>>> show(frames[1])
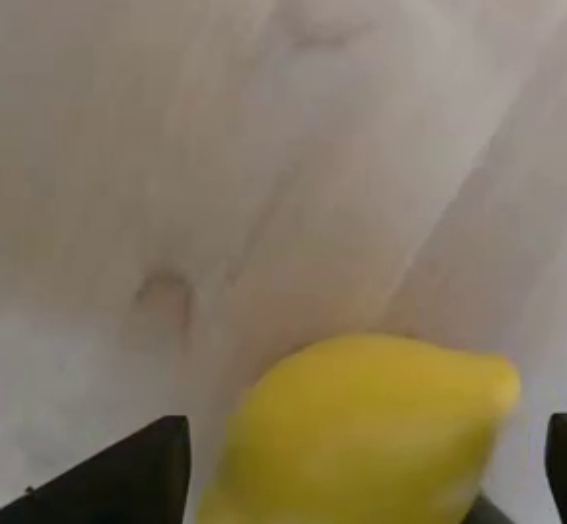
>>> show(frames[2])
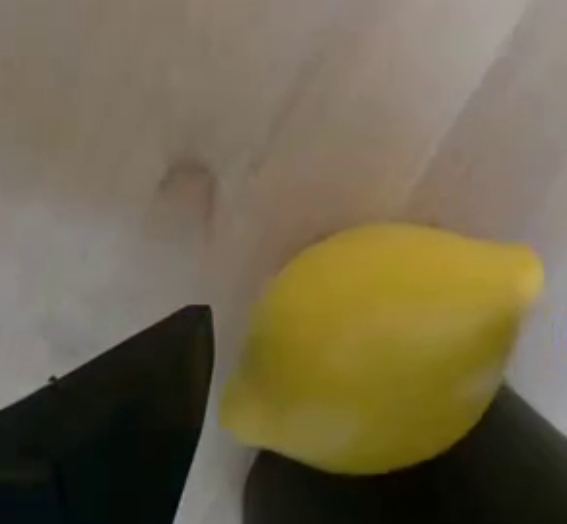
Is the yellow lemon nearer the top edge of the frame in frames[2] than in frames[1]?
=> Yes
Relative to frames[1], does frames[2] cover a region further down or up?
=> Down
